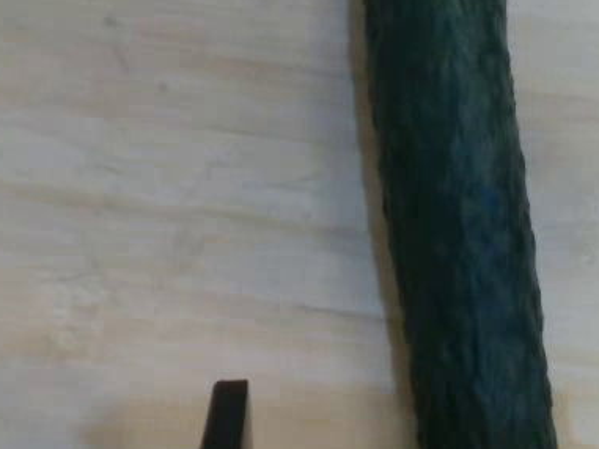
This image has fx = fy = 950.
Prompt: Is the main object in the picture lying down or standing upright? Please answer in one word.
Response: Lying

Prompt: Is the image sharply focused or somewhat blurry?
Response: The image is somewhat blurry.

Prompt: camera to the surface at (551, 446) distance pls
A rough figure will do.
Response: 236 millimetres.

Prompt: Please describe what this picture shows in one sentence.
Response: The picture shows a long, dark green cucumber on a pale, wood-like surface, with a small black object at the bottom edge.

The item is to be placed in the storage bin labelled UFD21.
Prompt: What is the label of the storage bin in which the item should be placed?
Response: The item should be placed in the storage bin labelled UFD21.

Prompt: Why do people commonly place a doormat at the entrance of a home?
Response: A doormat allows people to wipe dirt and moisture from their shoes before entering.

